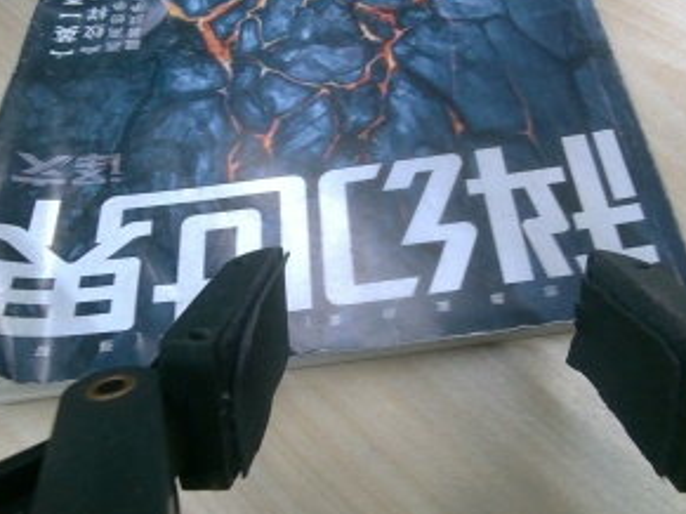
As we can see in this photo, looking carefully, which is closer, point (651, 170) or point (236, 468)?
point (236, 468)

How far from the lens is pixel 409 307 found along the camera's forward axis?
0.418ft

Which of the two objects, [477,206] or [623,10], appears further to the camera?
[623,10]

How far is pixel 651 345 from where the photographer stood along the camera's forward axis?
70 mm

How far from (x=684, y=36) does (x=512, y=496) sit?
14.9 centimetres

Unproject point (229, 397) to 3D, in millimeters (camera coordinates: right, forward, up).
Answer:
(-15, 71, -19)

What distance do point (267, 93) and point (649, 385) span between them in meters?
0.130

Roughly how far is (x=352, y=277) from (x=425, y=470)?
0.164 feet

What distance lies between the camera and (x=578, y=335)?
0.091 meters

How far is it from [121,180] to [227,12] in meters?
0.068

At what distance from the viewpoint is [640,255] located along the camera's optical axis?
123 mm

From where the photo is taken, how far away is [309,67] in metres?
0.160

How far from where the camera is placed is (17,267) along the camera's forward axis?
152 mm

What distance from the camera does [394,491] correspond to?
12.1 centimetres

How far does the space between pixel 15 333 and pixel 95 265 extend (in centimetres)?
2.8

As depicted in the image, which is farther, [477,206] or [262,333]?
[477,206]

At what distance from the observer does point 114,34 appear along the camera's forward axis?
179 millimetres

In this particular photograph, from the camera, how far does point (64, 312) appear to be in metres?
0.144

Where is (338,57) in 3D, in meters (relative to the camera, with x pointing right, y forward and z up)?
(-0.001, 0.159, 0.062)

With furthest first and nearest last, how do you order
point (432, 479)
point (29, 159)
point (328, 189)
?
1. point (29, 159)
2. point (328, 189)
3. point (432, 479)

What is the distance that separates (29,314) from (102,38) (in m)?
0.096

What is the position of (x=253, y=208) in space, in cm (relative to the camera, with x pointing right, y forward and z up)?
(-2.4, 14.5, 1.3)

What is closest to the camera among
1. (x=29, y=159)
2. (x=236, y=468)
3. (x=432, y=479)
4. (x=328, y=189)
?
(x=236, y=468)
